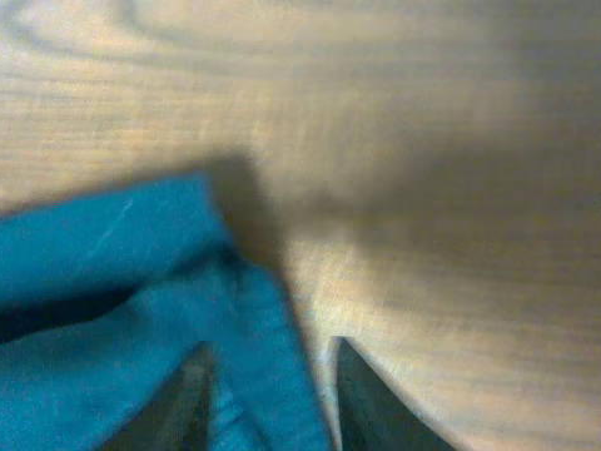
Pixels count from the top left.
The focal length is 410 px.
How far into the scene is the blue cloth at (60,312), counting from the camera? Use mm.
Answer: Its depth is about 197 millimeters.
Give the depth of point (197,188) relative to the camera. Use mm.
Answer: I'd say 199 millimeters.
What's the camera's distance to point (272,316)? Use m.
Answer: It's about 0.18 meters away.
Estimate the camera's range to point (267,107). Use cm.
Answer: 20 centimeters.
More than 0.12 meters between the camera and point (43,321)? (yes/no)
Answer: yes
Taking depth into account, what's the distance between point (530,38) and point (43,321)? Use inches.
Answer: About 10 inches apart.
